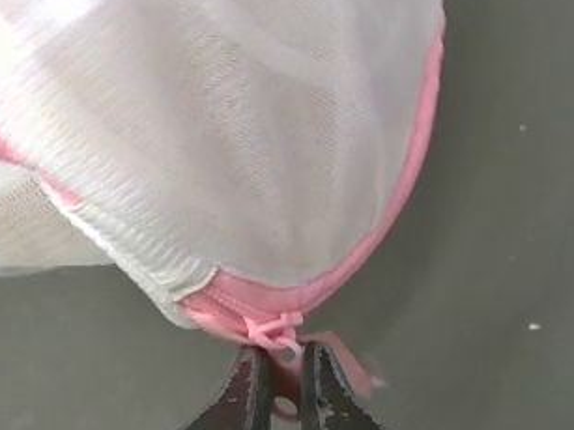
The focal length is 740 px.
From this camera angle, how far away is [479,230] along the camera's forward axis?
0.237 m

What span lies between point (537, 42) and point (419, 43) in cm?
10.7

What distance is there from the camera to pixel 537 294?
230 millimetres

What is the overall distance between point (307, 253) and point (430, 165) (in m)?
0.112

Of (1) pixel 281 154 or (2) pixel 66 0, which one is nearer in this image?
(2) pixel 66 0

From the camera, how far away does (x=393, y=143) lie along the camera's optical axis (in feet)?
0.515

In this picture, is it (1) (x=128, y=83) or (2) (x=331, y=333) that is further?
(2) (x=331, y=333)

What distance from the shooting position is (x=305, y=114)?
5.44 inches

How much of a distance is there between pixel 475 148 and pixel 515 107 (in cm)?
2.0

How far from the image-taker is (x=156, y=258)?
130mm

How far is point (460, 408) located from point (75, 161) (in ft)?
0.506

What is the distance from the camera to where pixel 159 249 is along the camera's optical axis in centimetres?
12.9

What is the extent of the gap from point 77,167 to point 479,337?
0.153 metres

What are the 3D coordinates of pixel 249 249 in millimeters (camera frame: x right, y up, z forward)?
(-7, -7, 136)

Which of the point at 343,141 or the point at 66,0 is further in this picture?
the point at 343,141

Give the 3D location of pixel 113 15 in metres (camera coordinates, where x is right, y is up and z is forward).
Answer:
(-0.027, 0.030, 0.115)

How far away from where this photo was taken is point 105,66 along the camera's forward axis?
11.6cm

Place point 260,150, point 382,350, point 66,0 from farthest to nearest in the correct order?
point 382,350 → point 260,150 → point 66,0

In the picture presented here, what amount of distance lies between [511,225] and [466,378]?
0.052 metres

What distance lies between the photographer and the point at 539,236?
234 millimetres

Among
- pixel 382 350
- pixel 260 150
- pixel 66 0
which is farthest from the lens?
pixel 382 350

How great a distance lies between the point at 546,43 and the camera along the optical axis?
0.250m

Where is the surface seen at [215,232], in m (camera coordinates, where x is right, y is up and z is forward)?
(-0.013, -0.003, 0.132)
